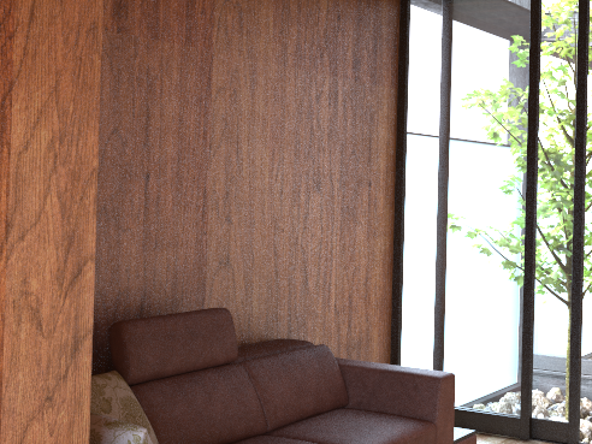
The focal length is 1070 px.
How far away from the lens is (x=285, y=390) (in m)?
4.16

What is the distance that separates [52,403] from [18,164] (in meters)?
0.54

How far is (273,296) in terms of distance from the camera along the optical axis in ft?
15.5

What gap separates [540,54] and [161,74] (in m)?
2.21

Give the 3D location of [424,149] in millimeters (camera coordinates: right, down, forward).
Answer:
(676, -382, 5619)

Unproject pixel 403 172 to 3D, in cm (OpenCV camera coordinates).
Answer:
(57, -26, 567)

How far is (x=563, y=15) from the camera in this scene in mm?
5258

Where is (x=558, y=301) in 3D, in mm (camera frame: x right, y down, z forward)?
(1298, 390, 5303)

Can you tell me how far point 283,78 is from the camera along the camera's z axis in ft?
15.4

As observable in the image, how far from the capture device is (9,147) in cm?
224

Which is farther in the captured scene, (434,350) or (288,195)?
(434,350)

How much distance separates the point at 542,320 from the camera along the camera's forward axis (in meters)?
5.35

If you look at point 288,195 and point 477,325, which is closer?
point 288,195

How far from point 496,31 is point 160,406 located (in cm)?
283

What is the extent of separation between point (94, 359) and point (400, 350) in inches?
92.1

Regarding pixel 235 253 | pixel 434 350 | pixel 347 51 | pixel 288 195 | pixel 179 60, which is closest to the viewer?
pixel 179 60

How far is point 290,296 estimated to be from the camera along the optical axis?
15.9ft

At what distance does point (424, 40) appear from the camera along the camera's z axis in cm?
560

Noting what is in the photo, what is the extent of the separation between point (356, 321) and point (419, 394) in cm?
104

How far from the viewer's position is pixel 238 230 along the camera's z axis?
14.6 ft

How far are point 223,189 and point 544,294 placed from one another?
1.89 metres

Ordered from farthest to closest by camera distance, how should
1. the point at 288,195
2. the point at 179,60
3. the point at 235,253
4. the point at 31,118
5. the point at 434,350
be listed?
the point at 434,350 → the point at 288,195 → the point at 235,253 → the point at 179,60 → the point at 31,118
